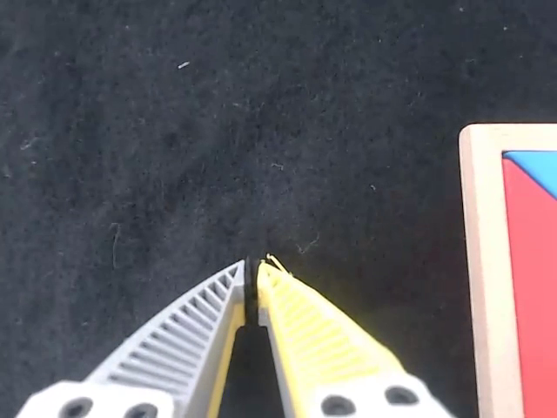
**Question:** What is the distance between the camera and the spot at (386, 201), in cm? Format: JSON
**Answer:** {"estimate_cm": 13.8}

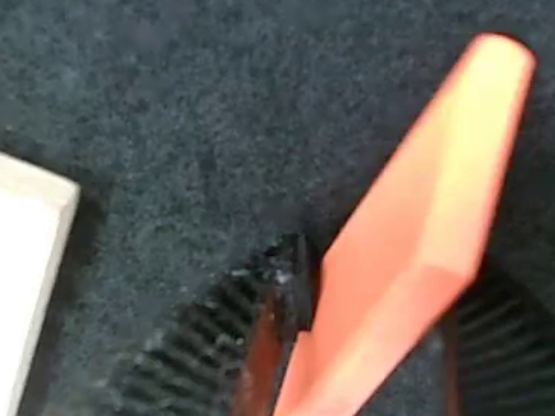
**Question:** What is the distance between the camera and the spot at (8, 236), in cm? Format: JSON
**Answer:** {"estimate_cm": 12.4}

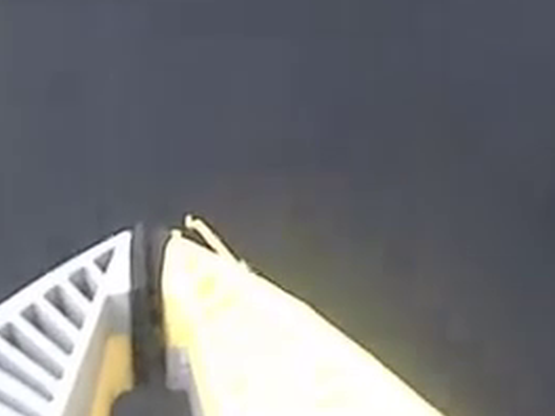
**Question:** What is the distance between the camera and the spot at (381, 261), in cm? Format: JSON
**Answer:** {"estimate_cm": 28.0}

